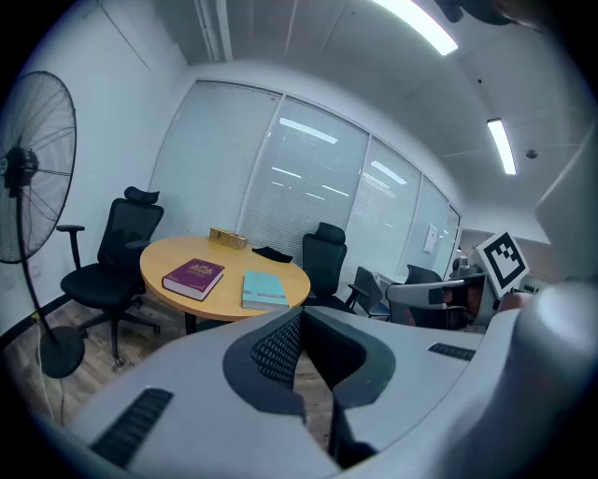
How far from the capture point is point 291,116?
1.149 metres

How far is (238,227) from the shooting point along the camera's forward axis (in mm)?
1234

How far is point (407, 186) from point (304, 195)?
4.838 ft

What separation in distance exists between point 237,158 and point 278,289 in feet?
3.923

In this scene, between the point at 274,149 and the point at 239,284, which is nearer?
the point at 239,284

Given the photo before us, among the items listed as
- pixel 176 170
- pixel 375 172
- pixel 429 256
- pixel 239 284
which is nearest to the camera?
pixel 239 284

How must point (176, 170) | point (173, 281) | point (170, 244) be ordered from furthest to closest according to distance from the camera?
1. point (176, 170)
2. point (170, 244)
3. point (173, 281)

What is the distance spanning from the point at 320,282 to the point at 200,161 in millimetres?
1590

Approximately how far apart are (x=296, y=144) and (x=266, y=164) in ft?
1.160

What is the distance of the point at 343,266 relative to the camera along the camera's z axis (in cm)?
153.6

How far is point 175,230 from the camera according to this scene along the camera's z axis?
1.098 m

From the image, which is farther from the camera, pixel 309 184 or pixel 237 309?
pixel 309 184

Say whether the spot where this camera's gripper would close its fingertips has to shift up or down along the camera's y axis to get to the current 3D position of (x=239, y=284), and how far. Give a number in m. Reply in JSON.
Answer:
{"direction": "down", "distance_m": 0.144}

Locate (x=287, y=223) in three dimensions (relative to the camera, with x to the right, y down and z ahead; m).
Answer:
(-0.117, -0.153, 1.338)

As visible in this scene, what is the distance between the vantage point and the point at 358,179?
4.614 ft

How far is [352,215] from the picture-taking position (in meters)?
1.460

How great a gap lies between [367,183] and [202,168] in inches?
66.77

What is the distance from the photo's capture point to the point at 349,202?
143.4 centimetres

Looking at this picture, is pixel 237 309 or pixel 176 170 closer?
pixel 237 309

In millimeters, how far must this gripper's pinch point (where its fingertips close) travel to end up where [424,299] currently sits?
124

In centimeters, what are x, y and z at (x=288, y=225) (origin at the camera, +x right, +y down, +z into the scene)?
(-10.9, -12.7, 134.4)

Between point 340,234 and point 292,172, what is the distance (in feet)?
2.446

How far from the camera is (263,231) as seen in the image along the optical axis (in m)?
1.303

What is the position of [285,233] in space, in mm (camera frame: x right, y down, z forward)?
(-136, -55, 1350)

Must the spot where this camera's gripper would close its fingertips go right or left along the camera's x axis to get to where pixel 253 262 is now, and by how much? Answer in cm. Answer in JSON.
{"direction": "left", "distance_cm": 29.9}

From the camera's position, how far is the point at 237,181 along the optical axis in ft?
3.820

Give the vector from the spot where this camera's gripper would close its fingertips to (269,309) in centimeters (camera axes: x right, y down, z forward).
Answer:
(-11.5, 19.8, 36.0)
